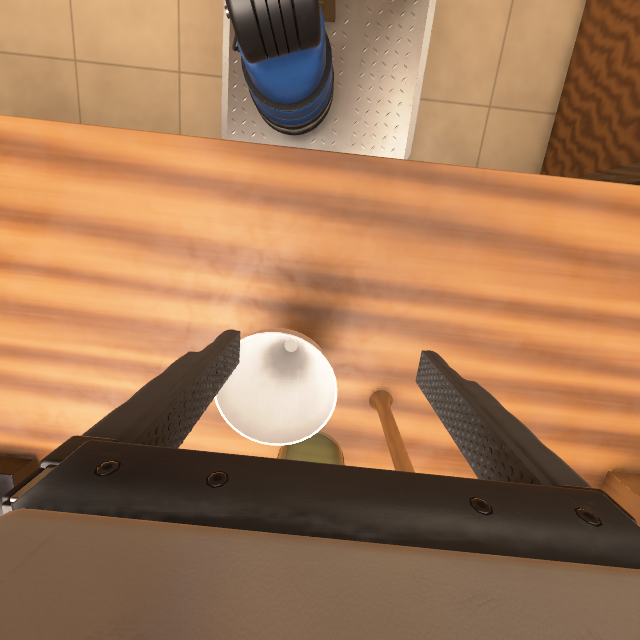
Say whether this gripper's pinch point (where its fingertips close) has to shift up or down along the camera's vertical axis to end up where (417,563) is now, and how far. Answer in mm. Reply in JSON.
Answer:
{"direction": "down", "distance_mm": 17}

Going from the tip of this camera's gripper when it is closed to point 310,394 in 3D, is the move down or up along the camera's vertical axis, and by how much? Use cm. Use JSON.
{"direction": "down", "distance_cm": 5.0}

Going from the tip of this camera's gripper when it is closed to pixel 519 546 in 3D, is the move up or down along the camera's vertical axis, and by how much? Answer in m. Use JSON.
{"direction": "down", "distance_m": 0.019}

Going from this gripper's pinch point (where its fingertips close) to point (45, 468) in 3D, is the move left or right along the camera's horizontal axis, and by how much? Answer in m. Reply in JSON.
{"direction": "left", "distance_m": 0.077}

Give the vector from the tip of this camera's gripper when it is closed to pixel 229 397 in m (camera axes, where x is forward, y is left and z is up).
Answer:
(0.069, 0.090, -0.046)

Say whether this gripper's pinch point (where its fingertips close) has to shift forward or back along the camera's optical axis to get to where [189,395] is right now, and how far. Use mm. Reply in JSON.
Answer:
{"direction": "back", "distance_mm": 80}

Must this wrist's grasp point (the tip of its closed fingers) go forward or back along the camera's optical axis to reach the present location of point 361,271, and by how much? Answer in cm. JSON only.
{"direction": "forward", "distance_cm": 13.8}

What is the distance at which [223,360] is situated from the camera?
171mm

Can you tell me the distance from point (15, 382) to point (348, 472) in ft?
1.701

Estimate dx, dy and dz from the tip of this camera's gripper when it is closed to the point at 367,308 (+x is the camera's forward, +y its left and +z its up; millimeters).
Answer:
(149, -50, 39)

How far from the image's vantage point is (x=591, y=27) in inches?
36.28

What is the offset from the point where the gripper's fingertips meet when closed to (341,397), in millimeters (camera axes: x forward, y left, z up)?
(179, -21, -75)

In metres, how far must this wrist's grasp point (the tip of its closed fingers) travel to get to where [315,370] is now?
0.107

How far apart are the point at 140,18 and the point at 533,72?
52.29 inches

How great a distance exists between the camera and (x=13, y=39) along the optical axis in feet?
3.337

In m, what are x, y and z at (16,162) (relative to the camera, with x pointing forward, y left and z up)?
(0.324, 0.330, 0.171)

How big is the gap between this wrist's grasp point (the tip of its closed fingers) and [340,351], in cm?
16.5

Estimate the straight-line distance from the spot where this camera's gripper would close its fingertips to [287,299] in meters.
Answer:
0.163

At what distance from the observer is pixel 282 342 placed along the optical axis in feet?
1.169

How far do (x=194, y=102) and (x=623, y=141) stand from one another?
4.260ft
